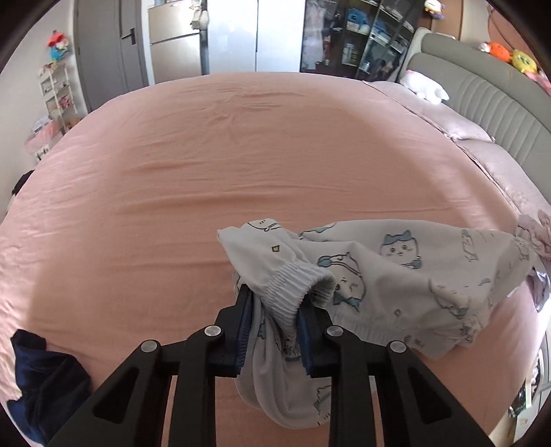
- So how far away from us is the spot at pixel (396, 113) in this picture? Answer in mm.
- 554 mm.
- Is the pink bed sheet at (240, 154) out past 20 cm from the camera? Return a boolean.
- True
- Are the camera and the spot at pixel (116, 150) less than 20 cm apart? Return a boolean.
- False
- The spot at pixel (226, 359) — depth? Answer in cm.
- 6.6 cm.
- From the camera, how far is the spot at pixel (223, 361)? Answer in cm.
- 6.5 cm.
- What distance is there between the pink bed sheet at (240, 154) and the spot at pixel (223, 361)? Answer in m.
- 0.289 m.
